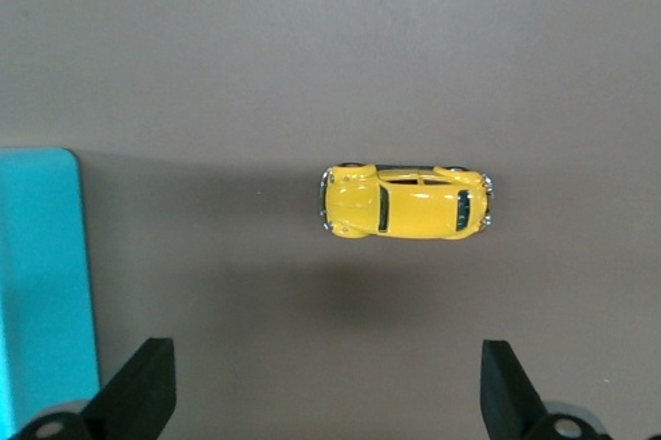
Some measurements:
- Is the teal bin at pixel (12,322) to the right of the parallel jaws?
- No.
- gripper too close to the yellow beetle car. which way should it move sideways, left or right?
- Left.
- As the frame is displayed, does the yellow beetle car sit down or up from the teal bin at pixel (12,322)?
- Up.
